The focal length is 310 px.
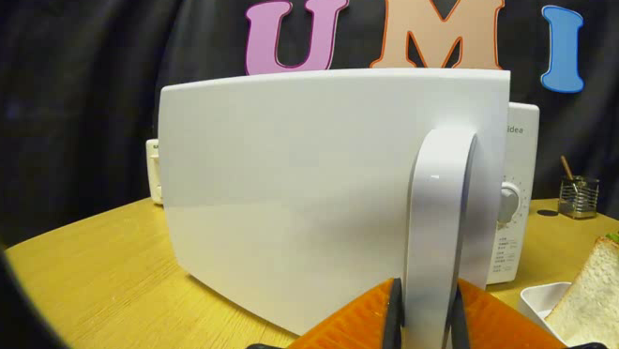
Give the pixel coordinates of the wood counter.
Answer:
(105, 286)

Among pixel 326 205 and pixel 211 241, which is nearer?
pixel 326 205

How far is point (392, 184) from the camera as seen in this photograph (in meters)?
0.127

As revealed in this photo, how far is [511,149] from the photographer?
0.782ft

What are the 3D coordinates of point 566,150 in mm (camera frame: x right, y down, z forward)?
(657, -60, 564)

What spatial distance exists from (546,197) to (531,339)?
0.792 m

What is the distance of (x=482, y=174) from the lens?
114 millimetres

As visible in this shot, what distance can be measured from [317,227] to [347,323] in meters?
0.064

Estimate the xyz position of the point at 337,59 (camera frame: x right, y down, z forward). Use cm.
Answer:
(5.3, -32.0, 69.5)

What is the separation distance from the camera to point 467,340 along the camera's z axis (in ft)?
0.247

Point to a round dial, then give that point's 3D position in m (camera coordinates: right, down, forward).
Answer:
[508,204], at (0.191, 0.038, 0.245)

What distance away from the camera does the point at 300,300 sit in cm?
18.3

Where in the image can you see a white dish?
(555,299)

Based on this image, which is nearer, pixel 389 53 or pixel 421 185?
pixel 421 185

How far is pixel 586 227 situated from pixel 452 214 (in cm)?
58.5

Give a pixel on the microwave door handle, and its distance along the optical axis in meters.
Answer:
(438, 248), 0.100 meters

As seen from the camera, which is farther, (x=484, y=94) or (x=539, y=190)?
(x=539, y=190)

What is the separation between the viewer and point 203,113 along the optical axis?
20.0 centimetres

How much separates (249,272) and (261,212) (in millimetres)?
68

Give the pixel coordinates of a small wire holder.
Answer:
[579,196]

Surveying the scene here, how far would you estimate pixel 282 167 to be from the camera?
0.161 m

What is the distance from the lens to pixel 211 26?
80.5 centimetres
